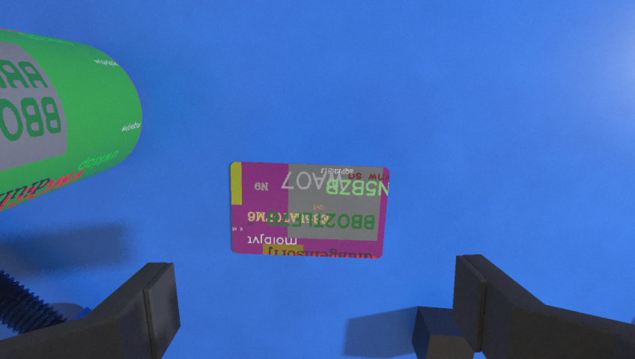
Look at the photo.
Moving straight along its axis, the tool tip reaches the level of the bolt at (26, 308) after 0.070 m.
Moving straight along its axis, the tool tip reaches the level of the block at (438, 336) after 0.062 m.
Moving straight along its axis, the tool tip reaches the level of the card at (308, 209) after 0.086 m.
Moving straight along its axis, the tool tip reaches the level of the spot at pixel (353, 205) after 0.085 m.
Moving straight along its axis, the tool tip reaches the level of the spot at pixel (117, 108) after 0.060 m.
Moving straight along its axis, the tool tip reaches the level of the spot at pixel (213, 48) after 0.084 m.
